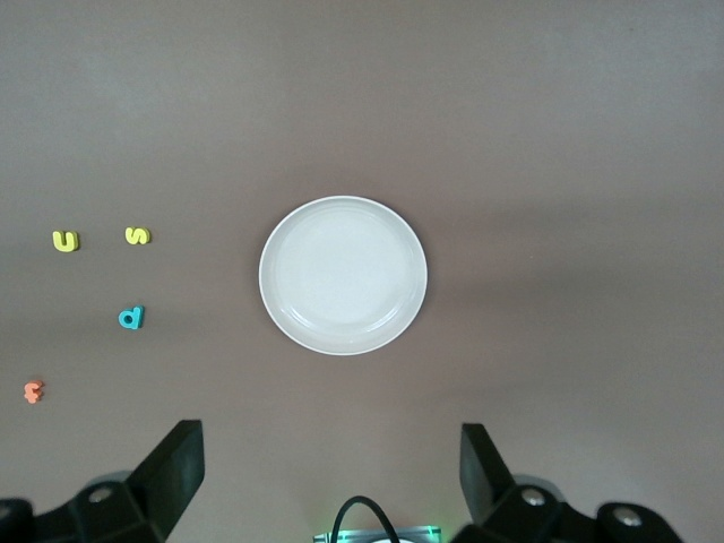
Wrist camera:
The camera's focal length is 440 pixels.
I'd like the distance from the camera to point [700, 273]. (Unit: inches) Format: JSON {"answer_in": 21.7}
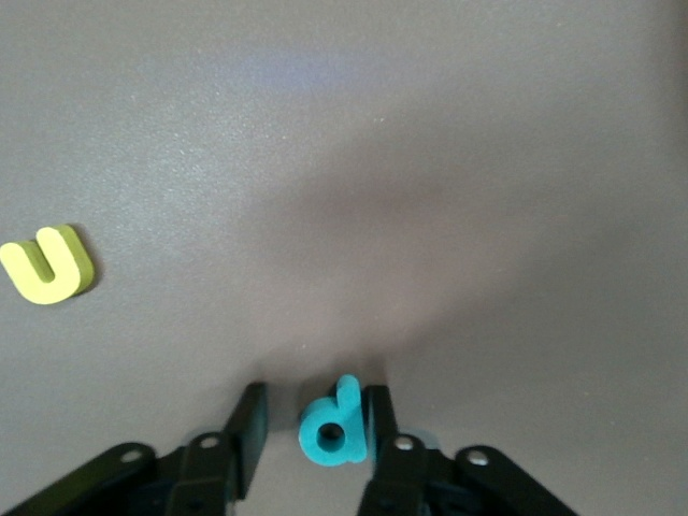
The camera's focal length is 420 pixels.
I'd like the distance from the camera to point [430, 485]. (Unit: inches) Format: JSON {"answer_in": 4.1}
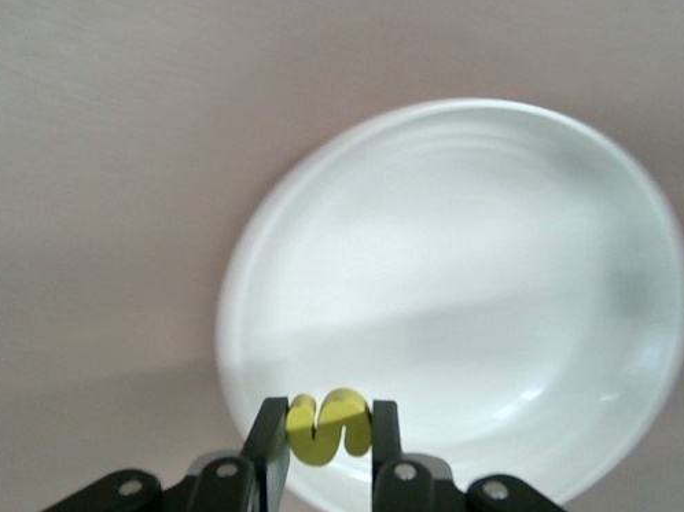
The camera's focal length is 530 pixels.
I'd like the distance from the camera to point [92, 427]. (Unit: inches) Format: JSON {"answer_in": 9.9}
